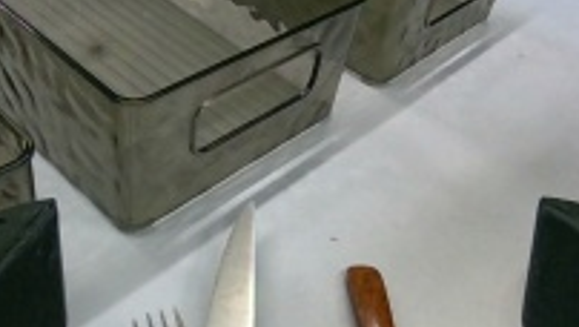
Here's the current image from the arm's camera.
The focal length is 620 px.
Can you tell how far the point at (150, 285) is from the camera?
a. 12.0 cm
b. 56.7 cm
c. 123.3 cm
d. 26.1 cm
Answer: d
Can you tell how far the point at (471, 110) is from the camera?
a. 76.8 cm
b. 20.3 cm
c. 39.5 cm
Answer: c
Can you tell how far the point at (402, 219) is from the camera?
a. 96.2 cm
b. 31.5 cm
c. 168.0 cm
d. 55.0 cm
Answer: b
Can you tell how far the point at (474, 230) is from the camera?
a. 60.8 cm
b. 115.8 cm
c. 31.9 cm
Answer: c
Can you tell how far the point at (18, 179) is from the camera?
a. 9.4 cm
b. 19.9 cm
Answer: b
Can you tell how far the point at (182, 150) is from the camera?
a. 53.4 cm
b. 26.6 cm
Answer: b
